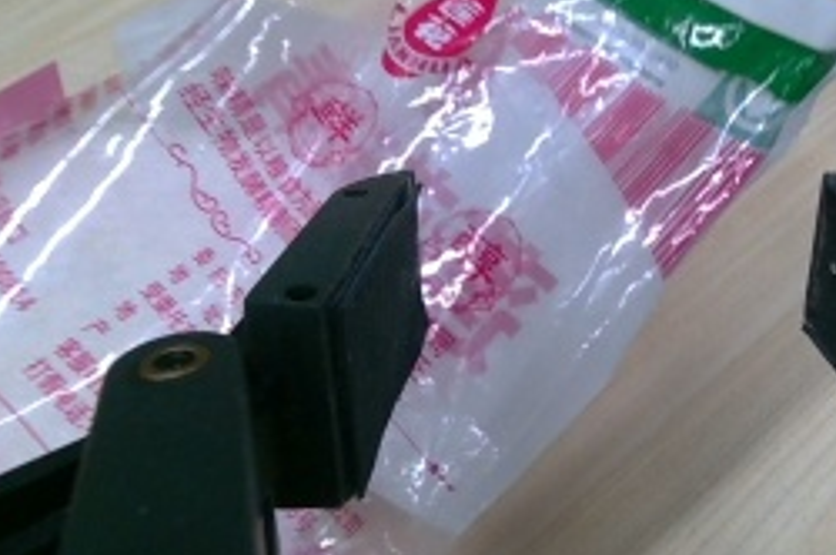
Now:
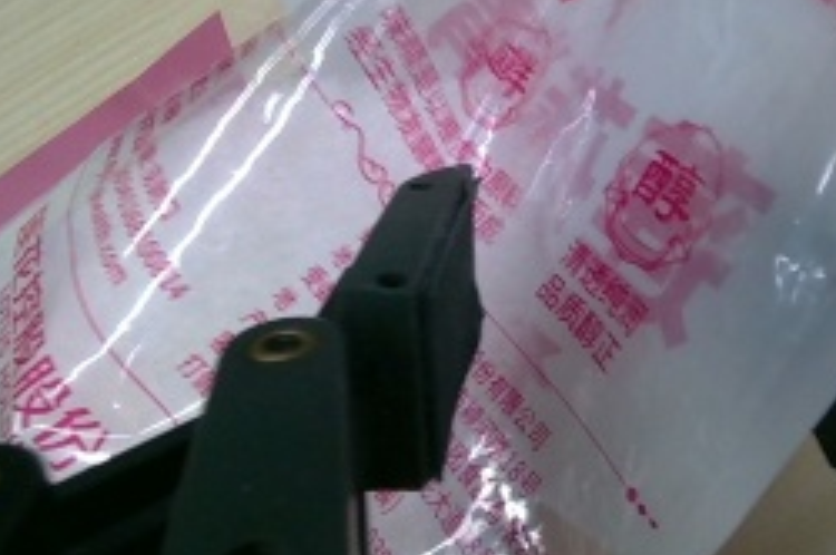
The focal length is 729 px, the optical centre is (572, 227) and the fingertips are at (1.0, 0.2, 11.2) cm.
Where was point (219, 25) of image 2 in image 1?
[53, 74]
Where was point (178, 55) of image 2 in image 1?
[9, 98]
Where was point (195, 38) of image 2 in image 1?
[27, 84]
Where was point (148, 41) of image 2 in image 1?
out of view
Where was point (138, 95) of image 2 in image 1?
out of view
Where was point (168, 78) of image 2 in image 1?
[0, 119]
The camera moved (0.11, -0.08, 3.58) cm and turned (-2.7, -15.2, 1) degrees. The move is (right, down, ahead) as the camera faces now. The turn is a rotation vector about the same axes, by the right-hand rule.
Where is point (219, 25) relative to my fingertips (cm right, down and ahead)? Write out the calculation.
In image 1: (53, 74)
Lens distortion: small
Corrected for the turn = (53, 74) rotated by (2.7, 15.2, -1) degrees = (297, 67)
Parallax in x = 297 - 219 = 78 px
Pixels from centre = 297 - 572 = -275 px
Depth = (focal length * move right - pixels from centre * move ahead) / parallax = (729 * 0.11 - (-275) * 3.58) / 78 = (80.19 - (-984.5)) / 78 = 1064.69 / 78 = 13.6 cm
Right of the camera = (x - centre x) * depth / focal length = (219 - 572) * 13.6 / 729 = -6.6 cm
Down from the camera = (y - centre y) * depth / focal length = (25 - 227) * 13.6 / 729 = -3.8 cm
From the fingertips = (right, down, depth) - fingertips = (-6.6, -3.8, 13.6) - (1.0, 0.2, 11.2) = (-7.6, -4.0, 2.4) cm
Would the fingertips close on that exact spot? no
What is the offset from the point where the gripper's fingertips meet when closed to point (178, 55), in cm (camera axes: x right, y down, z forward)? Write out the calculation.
In image 1: (9, 98)
Lens distortion: small
Corrected for the turn = (9, 98) rotated by (2.7, 15.2, -1) degrees = (265, 90)
Parallax in x = 265 - 178 = 87 px
Pixels from centre = 265 - 572 = -307 px
Depth = (focal length * move right - pixels from centre * move ahead) / parallax = (729 * 0.11 - (-307) * 3.58) / 87 = (80.19 - (-1099.06)) / 87 = 1179.25 / 87 = 13.6 cm
Right of the camera = (x - centre x) * depth / focal length = (178 - 572) * 13.6 / 729 = -7.4 cm
Down from the camera = (y - centre y) * depth / focal length = (55 - 227) * 13.6 / 729 = -3.2 cm
From the fingertips = (right, down, depth) - fingertips = (-7.4, -3.2, 13.6) - (1.0, 0.2, 11.2) = (-8.4, -3.4, 2.4) cm
Would the fingertips close on that exact spot? no
